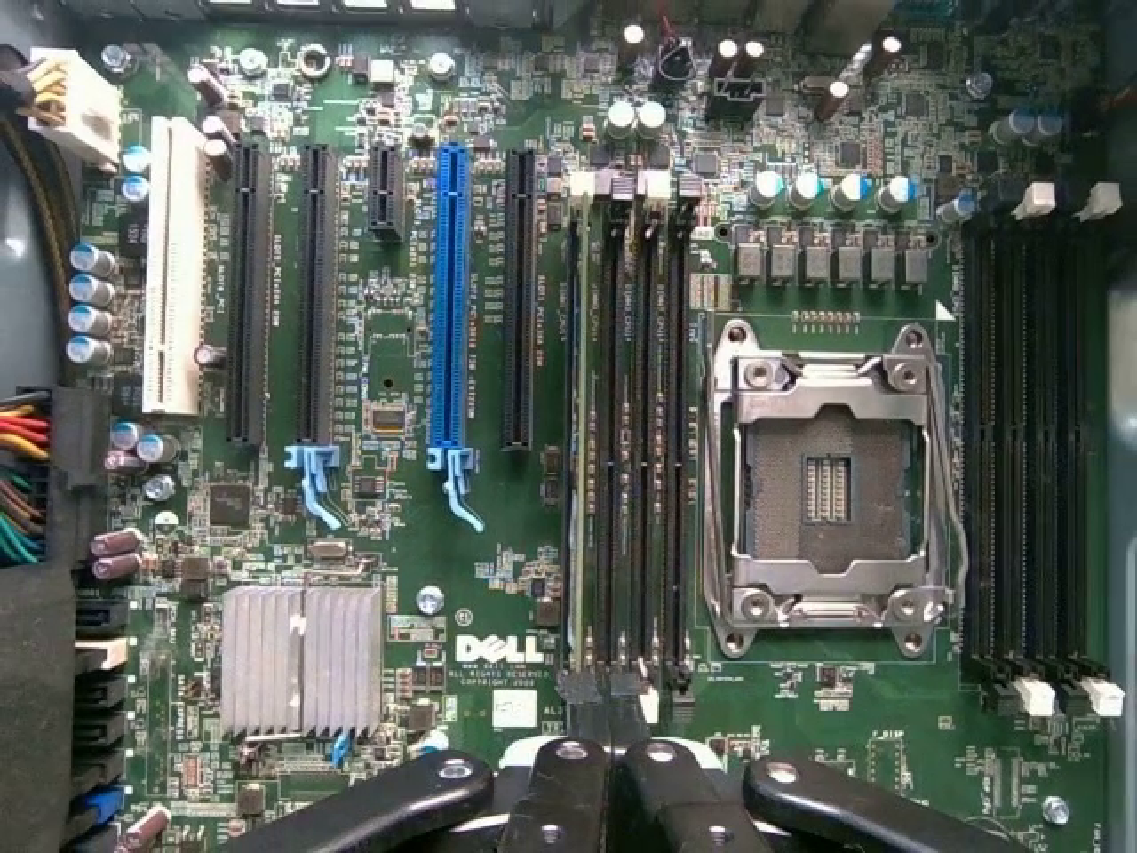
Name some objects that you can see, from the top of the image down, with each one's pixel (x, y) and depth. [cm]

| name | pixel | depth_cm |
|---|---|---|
| cylindrical capacitor | [725, 54] | 21.0 |
| cylindrical capacitor | [203, 80] | 20.5 |
| cylindrical capacitor | [837, 91] | 21.0 |
| cylindrical capacitor | [651, 114] | 21.1 |
| cylindrical capacitor | [1013, 127] | 21.6 |
| cylindrical capacitor | [766, 187] | 21.4 |
| cylindrical capacitor | [805, 189] | 21.4 |
| cylindrical capacitor | [896, 194] | 21.4 |
| black PCIe slot | [318, 201] | 20.8 |
| black PCIe slot | [251, 215] | 20.6 |
| cylindrical capacitor | [86, 256] | 20.6 |
| white PCI slot | [174, 274] | 20.4 |
| cylindrical capacitor | [86, 288] | 20.6 |
| black PCIe slot | [519, 304] | 21.3 |
| cylindrical capacitor | [84, 318] | 20.6 |
| cylindrical capacitor | [82, 350] | 20.5 |
| cylindrical capacitor | [151, 448] | 20.5 |
| blue PCIe slot | [448, 452] | 20.3 |
| cylindrical capacitor | [125, 541] | 20.8 |
| cylindrical capacitor | [121, 566] | 20.5 |

